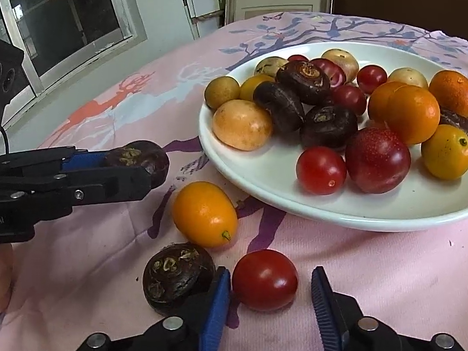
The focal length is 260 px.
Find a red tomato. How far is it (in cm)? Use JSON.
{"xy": [264, 279], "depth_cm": 11.2}
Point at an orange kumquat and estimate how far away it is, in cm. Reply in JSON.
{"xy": [205, 213], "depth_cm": 13.6}
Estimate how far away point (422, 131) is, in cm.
13.0
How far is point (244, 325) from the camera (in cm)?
12.0
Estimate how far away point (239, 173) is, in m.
0.148
